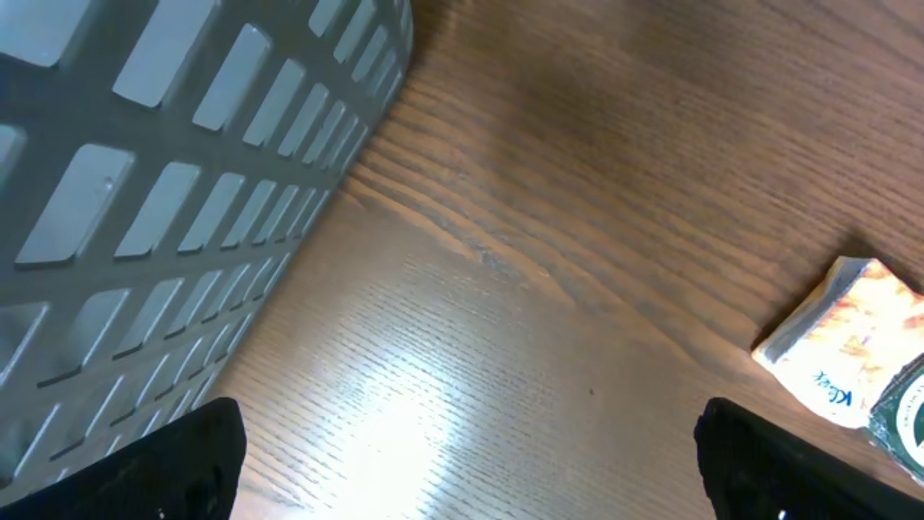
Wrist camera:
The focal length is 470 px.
Question: How far left or right, up or down, and forward or back must the fingertips move to reach the grey basket at x=194, y=107?
Answer: 6.6 cm left, 5.6 cm up, 4.9 cm forward.

Question: Compute the distance between the fingertips and the crinkled snack bag at x=848, y=340.
Answer: 23.7 cm.

